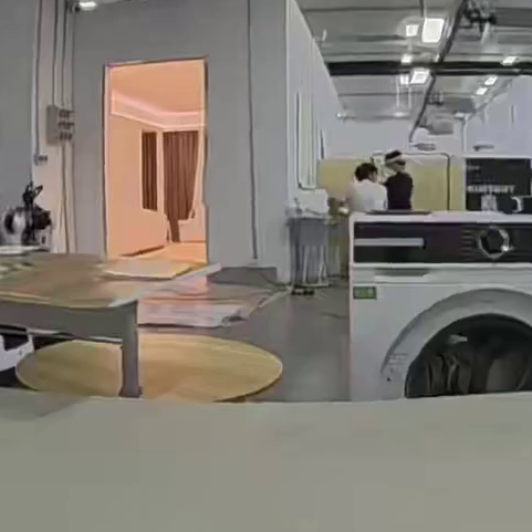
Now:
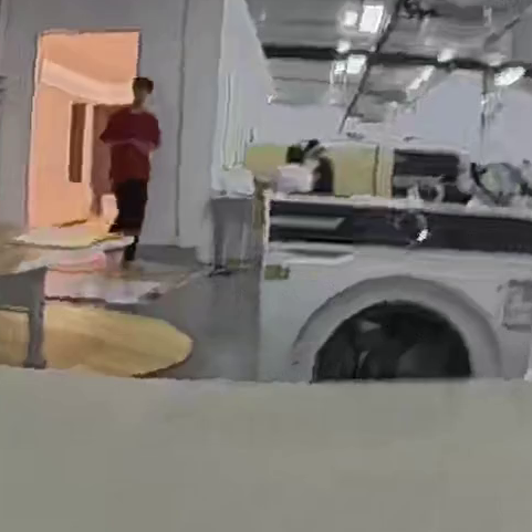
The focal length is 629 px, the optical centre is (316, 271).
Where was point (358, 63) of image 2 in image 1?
[423, 74]
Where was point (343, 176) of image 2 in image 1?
[420, 192]
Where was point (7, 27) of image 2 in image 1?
[73, 62]
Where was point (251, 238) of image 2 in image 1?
[332, 258]
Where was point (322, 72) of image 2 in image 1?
[388, 86]
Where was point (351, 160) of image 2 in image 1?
[425, 174]
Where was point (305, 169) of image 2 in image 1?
[377, 185]
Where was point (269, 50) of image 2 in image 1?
[333, 67]
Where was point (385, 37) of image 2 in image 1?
[448, 46]
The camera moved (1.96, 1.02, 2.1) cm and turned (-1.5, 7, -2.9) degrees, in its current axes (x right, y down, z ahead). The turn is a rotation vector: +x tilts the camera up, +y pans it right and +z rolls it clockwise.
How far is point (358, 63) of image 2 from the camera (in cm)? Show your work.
Same point in image 1: (423, 74)
Lens distortion: too large to triangulate
Depth by eye ≈ 773.6 cm
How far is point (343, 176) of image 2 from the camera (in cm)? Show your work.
Same point in image 1: (420, 192)
Lens distortion: small
Without the rotation = (420, 192) rotated by (1.5, -7, 2.9) degrees = (347, 180)
Disparity in x = 347 - 343 = 4 px, too small to triangulate
Depth by eye ≈ 729.2 cm
